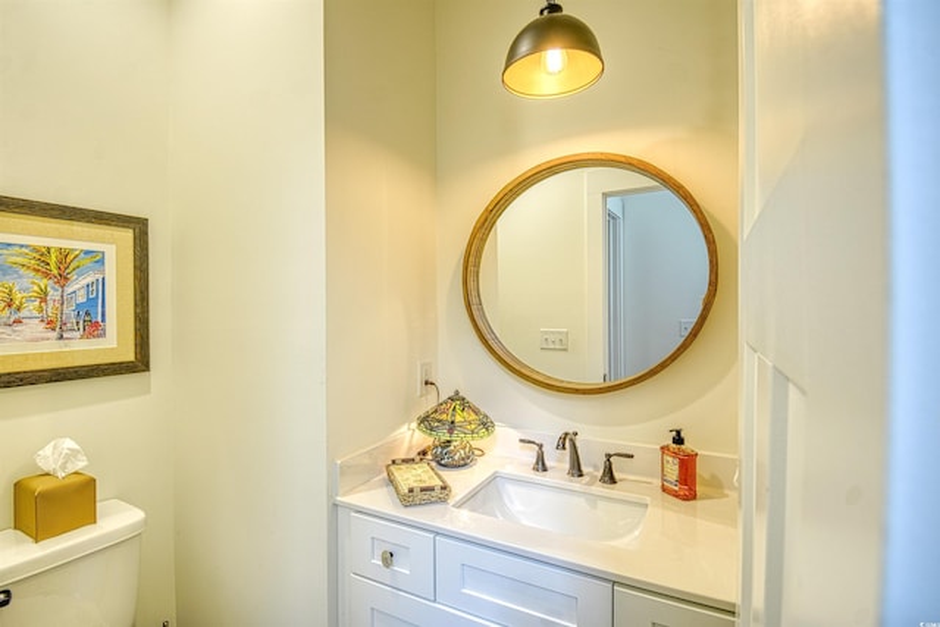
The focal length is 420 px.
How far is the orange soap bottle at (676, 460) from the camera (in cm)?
114.2
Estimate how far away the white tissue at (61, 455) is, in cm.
110.8
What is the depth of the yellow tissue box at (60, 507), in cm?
107.3
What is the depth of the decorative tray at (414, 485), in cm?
114.6
